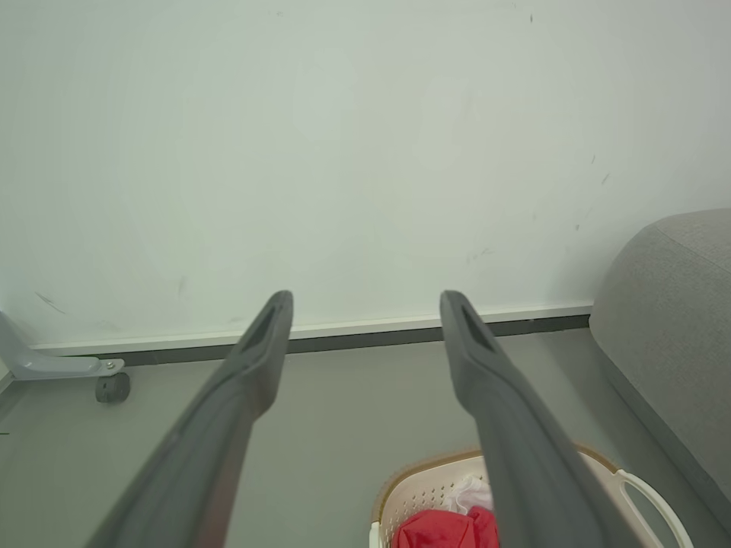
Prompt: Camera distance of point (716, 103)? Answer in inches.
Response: Approximately 23.8 in

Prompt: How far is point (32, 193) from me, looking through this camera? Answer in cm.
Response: Approximately 58.7 cm

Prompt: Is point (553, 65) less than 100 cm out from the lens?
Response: Yes

